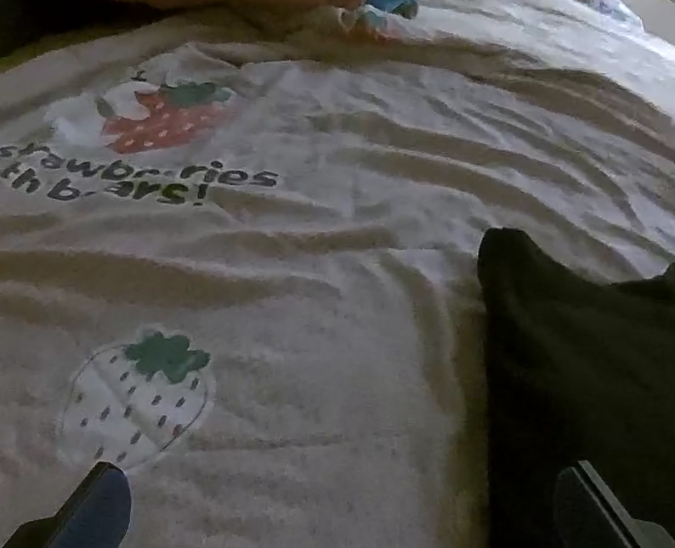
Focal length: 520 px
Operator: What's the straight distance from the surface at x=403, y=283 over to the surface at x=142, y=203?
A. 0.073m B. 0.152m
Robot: B
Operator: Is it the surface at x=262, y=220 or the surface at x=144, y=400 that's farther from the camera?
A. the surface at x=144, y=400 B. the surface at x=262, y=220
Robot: B
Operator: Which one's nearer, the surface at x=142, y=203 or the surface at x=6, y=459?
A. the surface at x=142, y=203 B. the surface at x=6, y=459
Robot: B
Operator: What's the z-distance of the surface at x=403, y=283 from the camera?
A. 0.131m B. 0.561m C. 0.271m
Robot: C
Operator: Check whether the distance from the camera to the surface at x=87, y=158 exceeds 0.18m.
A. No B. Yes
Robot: B
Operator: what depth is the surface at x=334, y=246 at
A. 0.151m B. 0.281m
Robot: B
